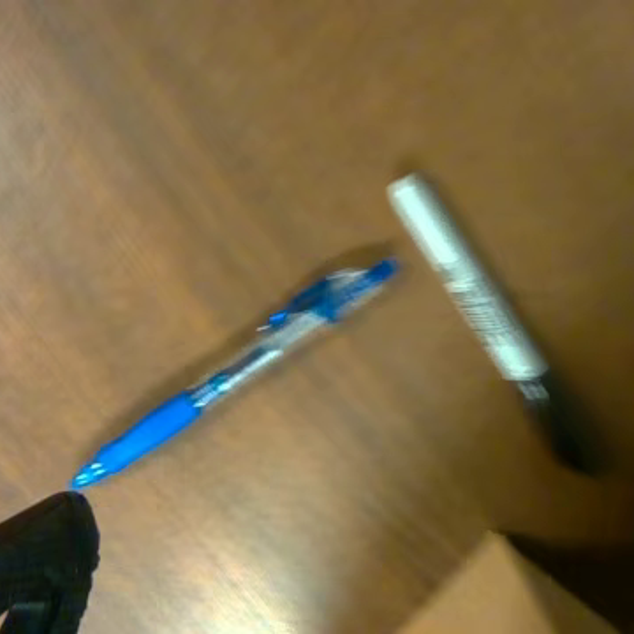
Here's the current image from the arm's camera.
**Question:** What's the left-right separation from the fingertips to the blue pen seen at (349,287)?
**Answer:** Probably 1.2 cm to the left.

